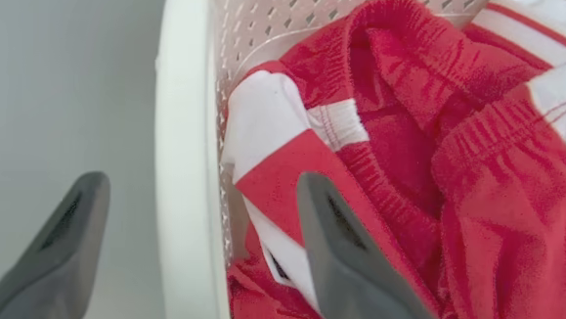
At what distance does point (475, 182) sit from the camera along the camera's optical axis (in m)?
0.171

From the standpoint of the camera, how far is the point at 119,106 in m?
0.230

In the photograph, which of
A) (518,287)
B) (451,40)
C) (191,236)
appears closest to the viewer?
(191,236)

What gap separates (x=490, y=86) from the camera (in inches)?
7.46

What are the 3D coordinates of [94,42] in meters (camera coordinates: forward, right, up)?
(0.229, -0.095, 0.060)

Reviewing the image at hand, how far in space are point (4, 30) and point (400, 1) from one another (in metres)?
0.186

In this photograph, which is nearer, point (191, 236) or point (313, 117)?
point (191, 236)

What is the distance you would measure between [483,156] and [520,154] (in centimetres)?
1.1

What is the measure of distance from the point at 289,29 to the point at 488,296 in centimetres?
12.4

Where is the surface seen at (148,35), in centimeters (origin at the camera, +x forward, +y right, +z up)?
(23.5, -6.8, 6.4)

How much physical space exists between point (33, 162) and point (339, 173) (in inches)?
5.72

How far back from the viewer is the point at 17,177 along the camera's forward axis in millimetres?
216

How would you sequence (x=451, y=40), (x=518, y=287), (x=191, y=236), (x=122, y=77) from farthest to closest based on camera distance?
(x=122, y=77) > (x=451, y=40) > (x=518, y=287) > (x=191, y=236)

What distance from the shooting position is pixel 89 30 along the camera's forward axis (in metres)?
0.229

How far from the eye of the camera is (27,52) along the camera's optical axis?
22.0cm

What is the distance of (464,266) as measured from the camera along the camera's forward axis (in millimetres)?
178

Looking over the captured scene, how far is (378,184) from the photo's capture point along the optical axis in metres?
0.196

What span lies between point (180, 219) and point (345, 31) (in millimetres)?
147

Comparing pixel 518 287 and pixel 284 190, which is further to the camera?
pixel 284 190

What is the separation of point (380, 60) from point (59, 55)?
15.2 centimetres

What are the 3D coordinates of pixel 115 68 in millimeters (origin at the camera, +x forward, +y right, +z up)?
(231, -84, 46)

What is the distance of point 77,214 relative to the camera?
0.089 metres

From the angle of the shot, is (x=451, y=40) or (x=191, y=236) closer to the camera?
(x=191, y=236)
